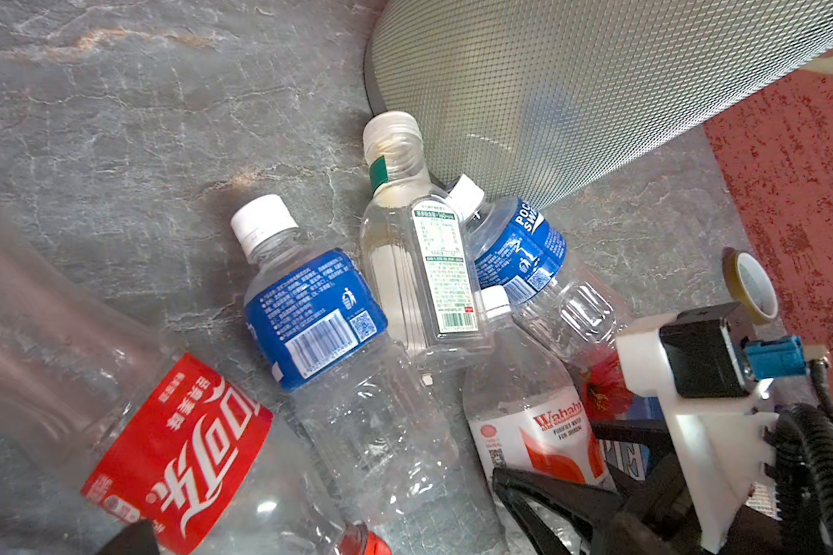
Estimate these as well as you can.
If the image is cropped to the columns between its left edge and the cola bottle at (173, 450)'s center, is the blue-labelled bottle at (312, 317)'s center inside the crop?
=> No.
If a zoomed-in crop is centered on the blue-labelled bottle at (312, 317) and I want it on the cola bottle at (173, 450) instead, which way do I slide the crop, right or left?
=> Left.
